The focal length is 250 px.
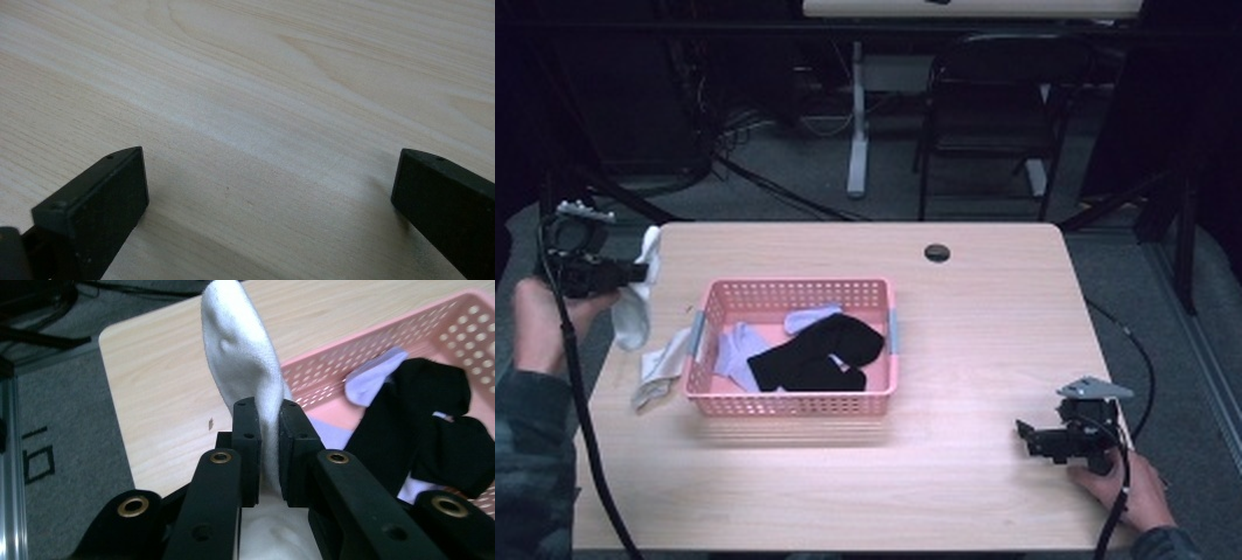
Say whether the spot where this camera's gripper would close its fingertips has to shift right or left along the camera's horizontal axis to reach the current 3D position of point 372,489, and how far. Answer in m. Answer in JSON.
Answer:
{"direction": "right", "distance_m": 0.021}

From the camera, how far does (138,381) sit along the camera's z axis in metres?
0.358

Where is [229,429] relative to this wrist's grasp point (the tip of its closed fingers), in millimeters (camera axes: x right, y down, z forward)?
(-33, 9, 215)

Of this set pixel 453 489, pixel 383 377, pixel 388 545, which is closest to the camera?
pixel 388 545

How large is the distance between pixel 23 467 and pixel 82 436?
244mm

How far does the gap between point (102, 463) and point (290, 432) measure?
1076 millimetres

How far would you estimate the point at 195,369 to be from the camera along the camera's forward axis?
0.362m

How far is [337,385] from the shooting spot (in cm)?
33.8

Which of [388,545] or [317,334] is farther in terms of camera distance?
[317,334]

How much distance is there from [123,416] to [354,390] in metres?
0.304

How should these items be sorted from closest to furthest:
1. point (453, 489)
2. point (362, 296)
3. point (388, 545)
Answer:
point (388, 545) < point (453, 489) < point (362, 296)

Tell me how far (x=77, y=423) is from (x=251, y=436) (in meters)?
1.192

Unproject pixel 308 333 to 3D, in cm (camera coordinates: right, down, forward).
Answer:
(9.2, -13.1, 38.1)

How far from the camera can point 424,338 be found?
354mm

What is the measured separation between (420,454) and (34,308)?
5.559 ft

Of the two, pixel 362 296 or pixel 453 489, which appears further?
pixel 362 296

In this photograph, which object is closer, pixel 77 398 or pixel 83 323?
pixel 77 398

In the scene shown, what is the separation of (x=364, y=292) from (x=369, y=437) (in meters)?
0.258

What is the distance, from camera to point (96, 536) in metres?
0.052

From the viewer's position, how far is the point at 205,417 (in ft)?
1.094

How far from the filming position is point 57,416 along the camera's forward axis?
106.3 centimetres

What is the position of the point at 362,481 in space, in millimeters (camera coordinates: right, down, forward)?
(30, 16, 65)

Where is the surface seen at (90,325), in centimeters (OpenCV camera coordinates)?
(-77.2, -46.3, 123.5)

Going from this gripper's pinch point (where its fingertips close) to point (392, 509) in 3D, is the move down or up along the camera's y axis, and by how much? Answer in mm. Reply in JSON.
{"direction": "down", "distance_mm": 18}

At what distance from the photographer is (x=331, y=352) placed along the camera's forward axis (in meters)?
0.280

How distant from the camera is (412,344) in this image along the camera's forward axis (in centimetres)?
35.5

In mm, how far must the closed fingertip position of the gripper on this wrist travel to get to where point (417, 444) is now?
249
